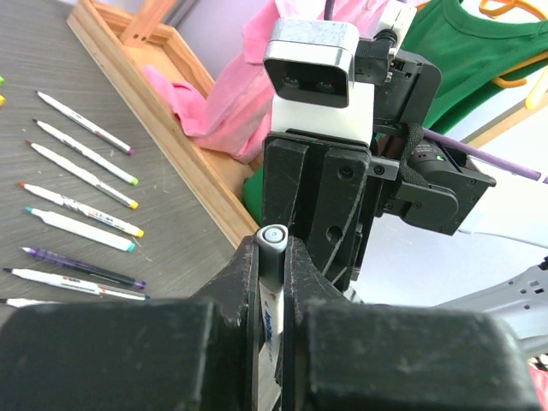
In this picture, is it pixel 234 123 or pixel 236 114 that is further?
pixel 234 123

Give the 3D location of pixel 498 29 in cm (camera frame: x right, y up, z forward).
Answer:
(26.4, 20.8, 38.9)

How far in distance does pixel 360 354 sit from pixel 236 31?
83.5 centimetres

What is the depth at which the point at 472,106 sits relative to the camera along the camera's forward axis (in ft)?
1.25

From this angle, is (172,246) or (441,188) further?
(172,246)

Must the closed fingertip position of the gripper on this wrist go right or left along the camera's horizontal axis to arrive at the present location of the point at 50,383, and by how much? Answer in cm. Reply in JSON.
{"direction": "left", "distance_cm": 1.8}

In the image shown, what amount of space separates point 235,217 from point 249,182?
3.85 inches

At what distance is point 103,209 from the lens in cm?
39.4

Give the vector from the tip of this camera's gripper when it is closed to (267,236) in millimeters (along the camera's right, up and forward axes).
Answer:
(0, 5, -18)

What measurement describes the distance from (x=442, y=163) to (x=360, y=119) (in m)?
0.12

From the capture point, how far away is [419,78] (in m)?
0.23

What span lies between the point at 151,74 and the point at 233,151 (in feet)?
0.64

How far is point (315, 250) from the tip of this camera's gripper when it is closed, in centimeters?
3.9

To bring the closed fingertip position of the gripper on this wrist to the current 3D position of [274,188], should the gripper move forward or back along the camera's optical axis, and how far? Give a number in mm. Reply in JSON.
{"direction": "forward", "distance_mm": 33}

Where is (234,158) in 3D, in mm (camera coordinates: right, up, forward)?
(-82, 98, 687)

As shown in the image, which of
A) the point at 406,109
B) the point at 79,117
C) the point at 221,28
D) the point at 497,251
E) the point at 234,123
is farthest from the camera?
the point at 221,28

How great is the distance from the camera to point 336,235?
0.18 meters

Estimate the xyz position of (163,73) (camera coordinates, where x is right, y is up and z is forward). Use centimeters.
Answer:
(-22.3, 27.0, 67.3)

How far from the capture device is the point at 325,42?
0.451ft

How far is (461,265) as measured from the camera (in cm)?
70.3

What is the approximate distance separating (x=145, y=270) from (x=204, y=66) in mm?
579

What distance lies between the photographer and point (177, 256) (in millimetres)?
441

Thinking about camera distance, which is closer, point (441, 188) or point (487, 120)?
point (441, 188)

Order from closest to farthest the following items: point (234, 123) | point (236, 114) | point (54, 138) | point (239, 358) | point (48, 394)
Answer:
point (48, 394) → point (239, 358) → point (54, 138) → point (236, 114) → point (234, 123)

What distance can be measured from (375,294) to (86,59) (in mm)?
742

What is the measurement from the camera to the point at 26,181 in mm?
341

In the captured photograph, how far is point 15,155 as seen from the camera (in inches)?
13.70
